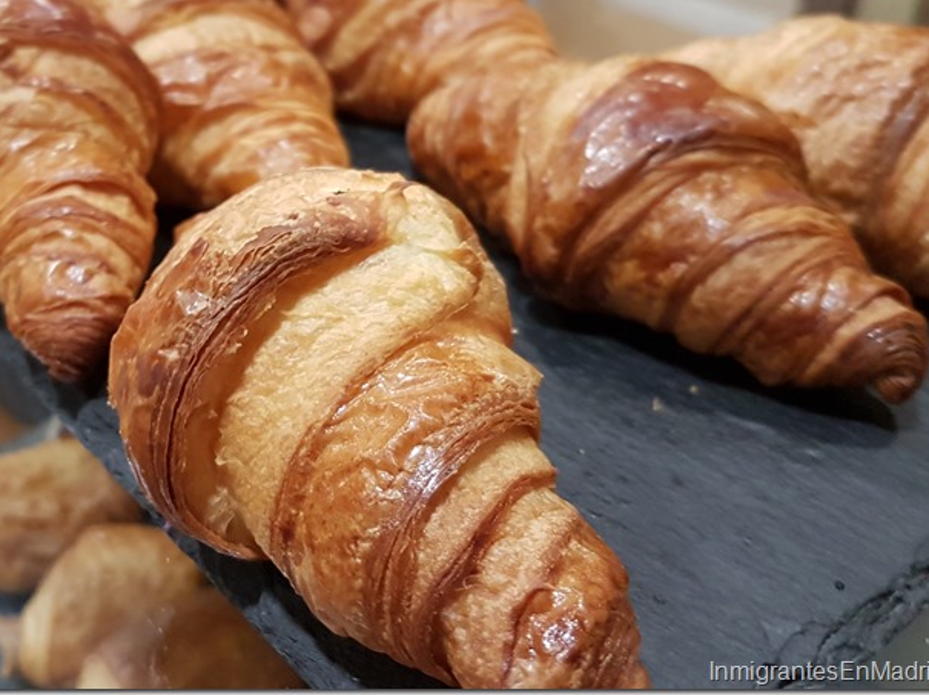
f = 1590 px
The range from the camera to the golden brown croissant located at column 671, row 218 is 35.6 cm.
